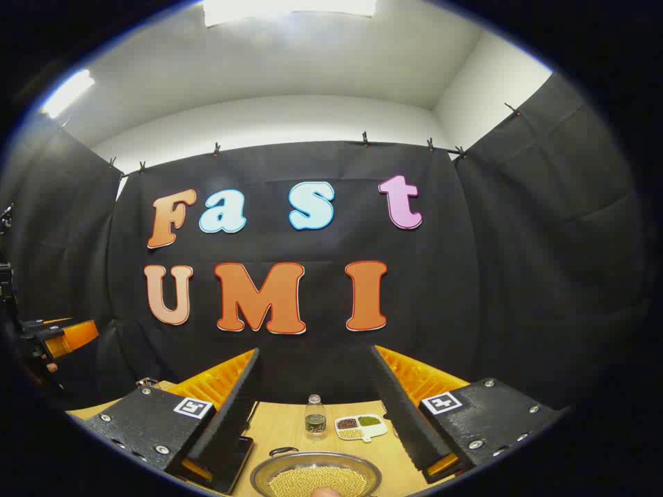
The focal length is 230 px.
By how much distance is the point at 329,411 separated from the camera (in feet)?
1.949

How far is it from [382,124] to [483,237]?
1432 millimetres

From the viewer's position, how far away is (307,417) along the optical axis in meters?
0.412

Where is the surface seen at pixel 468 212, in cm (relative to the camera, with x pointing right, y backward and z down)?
(66.4, -91.2, -19.5)

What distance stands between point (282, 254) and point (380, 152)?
2.411ft

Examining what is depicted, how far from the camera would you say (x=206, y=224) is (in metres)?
0.820

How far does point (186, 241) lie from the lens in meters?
0.790

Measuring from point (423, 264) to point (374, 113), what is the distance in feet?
5.575

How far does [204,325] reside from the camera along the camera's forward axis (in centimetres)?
72.9

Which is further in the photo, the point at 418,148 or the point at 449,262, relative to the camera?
the point at 418,148

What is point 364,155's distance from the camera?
98.7 centimetres

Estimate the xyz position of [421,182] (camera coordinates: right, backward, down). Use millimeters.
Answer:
(432, -953, -353)

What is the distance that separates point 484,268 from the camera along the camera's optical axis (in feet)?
2.630

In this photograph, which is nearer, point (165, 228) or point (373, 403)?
point (373, 403)

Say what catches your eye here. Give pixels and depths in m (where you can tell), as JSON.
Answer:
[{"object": "small dark loop handle", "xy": [282, 451]}, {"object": "cooktop", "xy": [238, 452]}, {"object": "round metal pot", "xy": [316, 455]}, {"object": "small bottle", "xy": [315, 417], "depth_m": 0.412}]

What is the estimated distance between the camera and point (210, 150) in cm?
130.1

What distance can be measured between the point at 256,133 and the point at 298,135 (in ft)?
1.068
